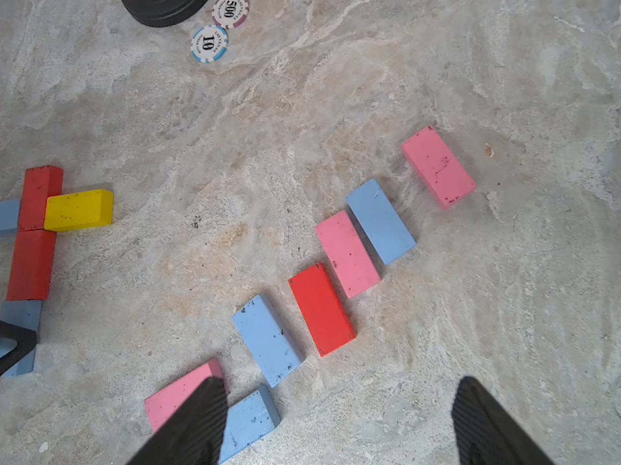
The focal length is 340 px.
Please say distance from gripper finger tip until the red block at pixel 312,286.
Answer: 177 mm.
How far sideways must you move the gripper to be aligned with the pink block at pixel 356,272?
Answer: 13 mm right, approximately.
is the light blue block at pixel 387,231 on the gripper's right side
Answer: yes
